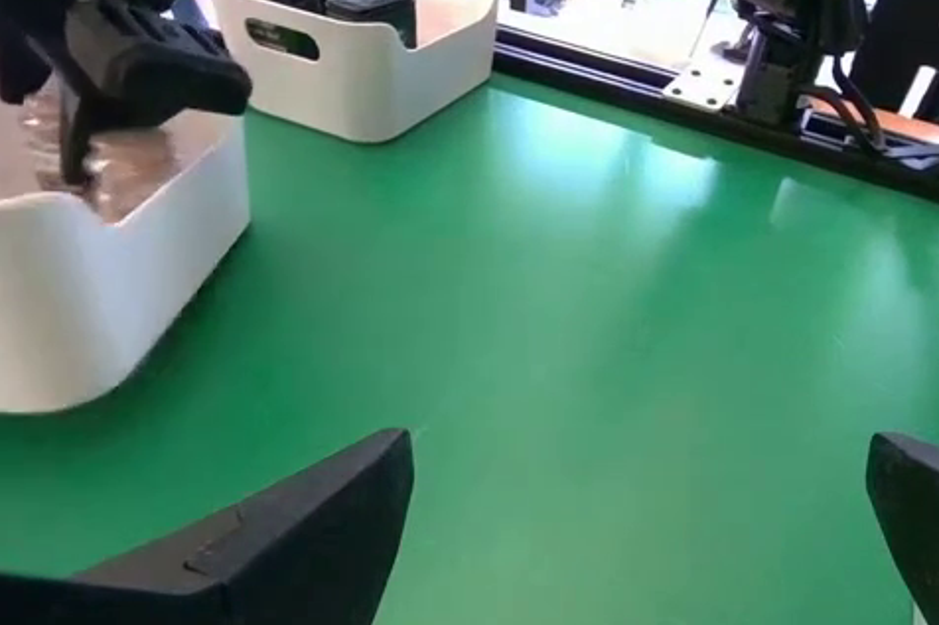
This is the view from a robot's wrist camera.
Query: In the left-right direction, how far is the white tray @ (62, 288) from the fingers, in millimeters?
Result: Left 185 mm.
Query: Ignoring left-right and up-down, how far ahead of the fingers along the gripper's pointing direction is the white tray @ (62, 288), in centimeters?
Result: 11.5 cm.
